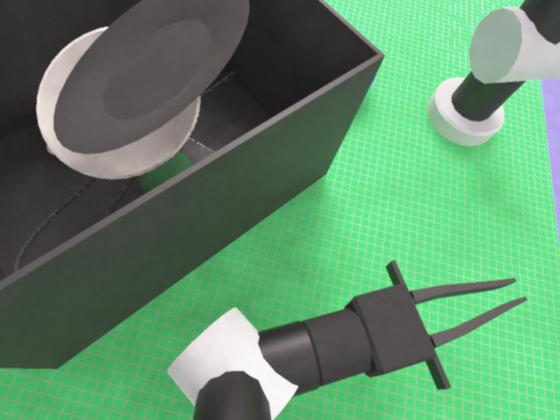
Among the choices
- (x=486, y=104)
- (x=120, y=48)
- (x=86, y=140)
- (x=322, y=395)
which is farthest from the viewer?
(x=486, y=104)

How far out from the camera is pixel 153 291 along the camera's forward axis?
1.333 ft

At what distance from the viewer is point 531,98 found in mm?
648

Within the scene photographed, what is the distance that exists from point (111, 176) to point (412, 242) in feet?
1.264

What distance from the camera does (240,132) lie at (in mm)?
536

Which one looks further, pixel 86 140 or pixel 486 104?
pixel 486 104

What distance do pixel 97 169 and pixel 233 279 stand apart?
197 millimetres

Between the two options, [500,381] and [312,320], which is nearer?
[312,320]

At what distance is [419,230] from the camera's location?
0.511 metres

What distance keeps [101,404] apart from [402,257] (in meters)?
0.392

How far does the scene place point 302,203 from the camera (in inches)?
19.87

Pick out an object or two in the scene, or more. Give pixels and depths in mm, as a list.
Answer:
- plate (149, 66): 348 mm

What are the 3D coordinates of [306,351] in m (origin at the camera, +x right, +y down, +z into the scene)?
(0.023, 0.123, 0.317)

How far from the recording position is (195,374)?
29.8 centimetres

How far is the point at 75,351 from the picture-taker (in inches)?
15.21

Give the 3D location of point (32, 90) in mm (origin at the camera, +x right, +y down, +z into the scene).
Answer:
(-308, -149, 459)

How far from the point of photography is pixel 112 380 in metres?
0.392

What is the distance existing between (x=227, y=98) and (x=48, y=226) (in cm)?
29.7
